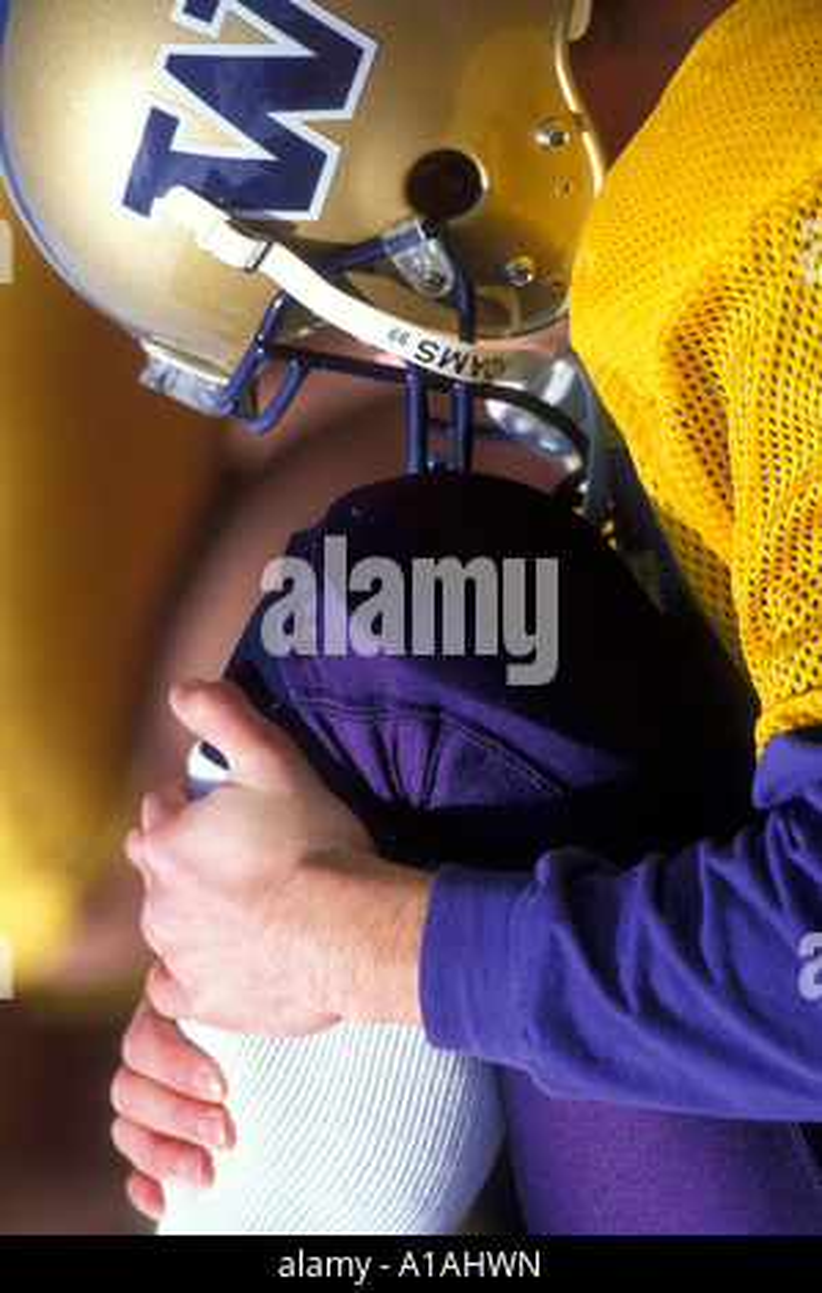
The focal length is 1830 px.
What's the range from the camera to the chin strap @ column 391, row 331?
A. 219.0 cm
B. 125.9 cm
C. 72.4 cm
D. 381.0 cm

C

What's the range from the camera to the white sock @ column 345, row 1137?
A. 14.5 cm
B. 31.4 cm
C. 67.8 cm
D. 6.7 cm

C

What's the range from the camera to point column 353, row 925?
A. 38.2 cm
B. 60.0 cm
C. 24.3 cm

B

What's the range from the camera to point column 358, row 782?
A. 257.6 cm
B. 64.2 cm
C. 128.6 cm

B

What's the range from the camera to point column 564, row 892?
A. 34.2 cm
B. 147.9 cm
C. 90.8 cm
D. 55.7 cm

D

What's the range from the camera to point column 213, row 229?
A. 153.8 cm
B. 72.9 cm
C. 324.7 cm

B

